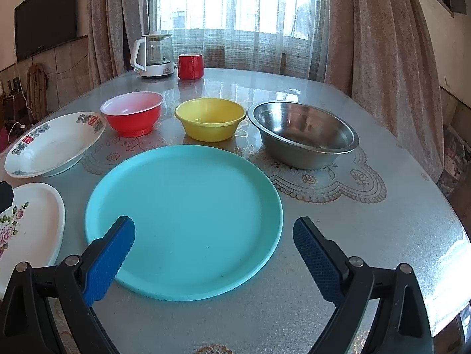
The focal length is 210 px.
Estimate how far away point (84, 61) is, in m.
1.186
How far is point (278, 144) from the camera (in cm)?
25.1
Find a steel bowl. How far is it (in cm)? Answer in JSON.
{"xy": [302, 133], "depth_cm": 32.3}
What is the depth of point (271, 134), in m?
0.237
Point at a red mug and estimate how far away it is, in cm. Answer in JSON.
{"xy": [190, 66], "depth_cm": 61.8}
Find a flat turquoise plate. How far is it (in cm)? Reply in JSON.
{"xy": [184, 219], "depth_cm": 19.5}
